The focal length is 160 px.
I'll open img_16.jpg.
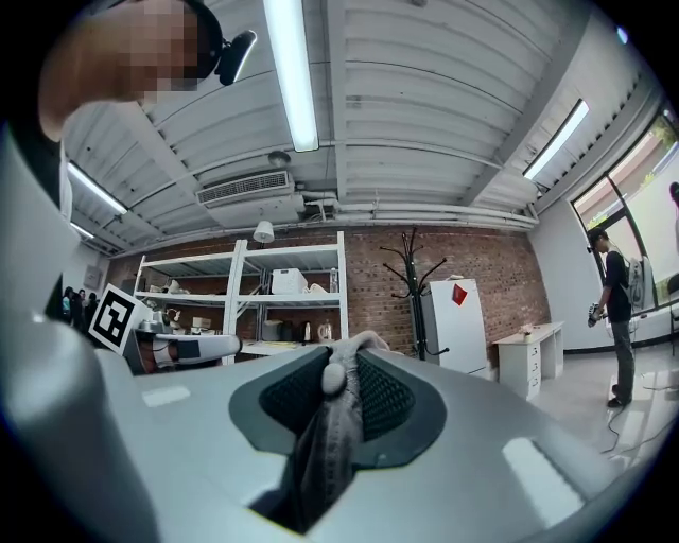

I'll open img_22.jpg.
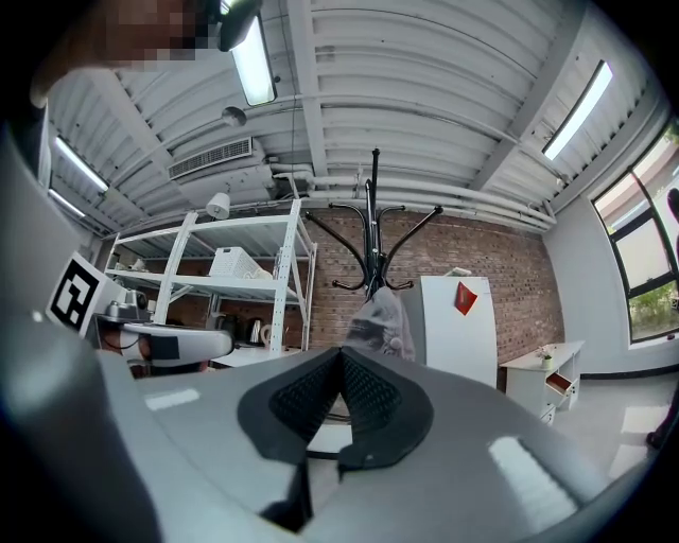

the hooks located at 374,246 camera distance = 0.44 metres.
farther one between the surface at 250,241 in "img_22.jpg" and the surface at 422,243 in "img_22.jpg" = The surface at 422,243 in "img_22.jpg".
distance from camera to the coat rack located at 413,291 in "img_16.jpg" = 0.83 metres.
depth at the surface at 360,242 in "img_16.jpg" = 2.11 metres.
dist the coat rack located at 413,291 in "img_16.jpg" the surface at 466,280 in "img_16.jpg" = 0.88 metres.
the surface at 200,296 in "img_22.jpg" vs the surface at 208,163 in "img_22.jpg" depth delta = 0.29 metres.
